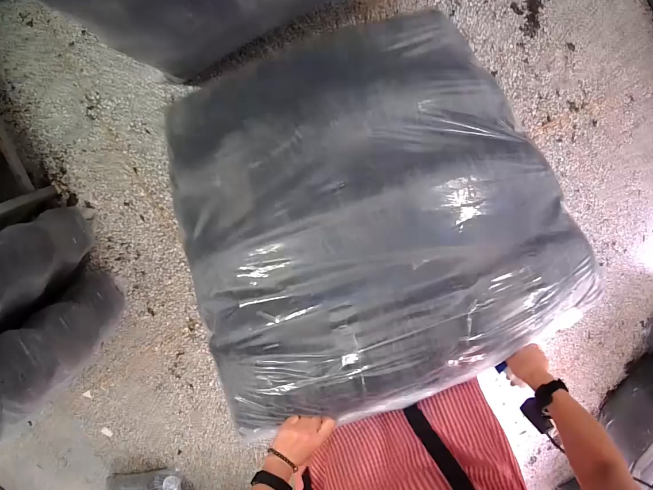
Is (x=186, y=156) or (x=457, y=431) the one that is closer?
(x=457, y=431)

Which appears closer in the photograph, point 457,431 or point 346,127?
point 457,431

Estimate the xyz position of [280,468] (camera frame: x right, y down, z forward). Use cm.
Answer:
(-7.3, 34.7, 47.0)

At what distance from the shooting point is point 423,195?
57.1 cm

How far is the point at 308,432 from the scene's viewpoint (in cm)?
50.8

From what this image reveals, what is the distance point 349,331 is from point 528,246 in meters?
0.343

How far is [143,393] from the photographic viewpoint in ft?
3.902

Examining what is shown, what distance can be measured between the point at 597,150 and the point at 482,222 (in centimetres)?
95.9

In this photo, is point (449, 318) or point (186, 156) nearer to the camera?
point (449, 318)

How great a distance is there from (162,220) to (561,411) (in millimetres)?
1095

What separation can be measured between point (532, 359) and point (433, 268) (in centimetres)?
24.0

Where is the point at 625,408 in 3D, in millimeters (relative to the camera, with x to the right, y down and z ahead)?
(1867, 929, 1416)

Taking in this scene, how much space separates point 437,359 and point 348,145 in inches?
15.31

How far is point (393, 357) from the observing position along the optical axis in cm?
51.7

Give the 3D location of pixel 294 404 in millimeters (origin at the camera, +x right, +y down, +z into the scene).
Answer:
(-52, 256, 530)

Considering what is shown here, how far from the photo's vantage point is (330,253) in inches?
22.48

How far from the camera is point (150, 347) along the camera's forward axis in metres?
1.134

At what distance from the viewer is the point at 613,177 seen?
1055 millimetres

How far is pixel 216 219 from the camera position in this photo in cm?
61.9

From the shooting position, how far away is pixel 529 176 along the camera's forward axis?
1.919 ft

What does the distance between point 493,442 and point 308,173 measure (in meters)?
0.574
